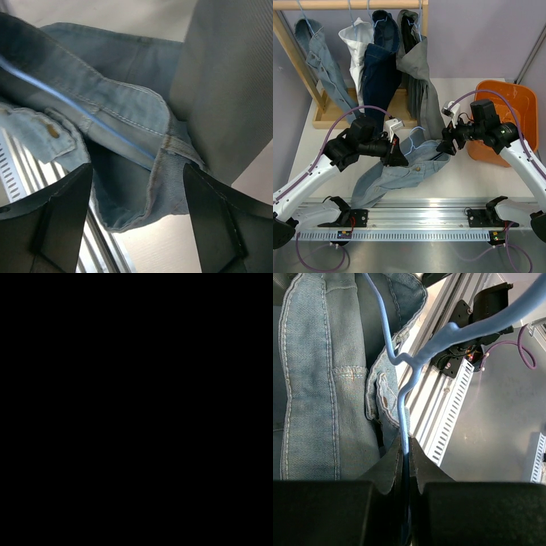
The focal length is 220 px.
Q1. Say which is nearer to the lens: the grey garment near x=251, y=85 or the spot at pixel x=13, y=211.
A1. spot at pixel x=13, y=211

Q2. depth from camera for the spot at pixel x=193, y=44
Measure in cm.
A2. 15.2

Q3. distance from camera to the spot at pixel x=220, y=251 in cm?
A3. 8.3

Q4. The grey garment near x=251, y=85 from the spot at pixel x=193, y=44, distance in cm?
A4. 5.0

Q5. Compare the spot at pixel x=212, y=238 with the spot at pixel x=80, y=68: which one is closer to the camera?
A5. spot at pixel x=212, y=238

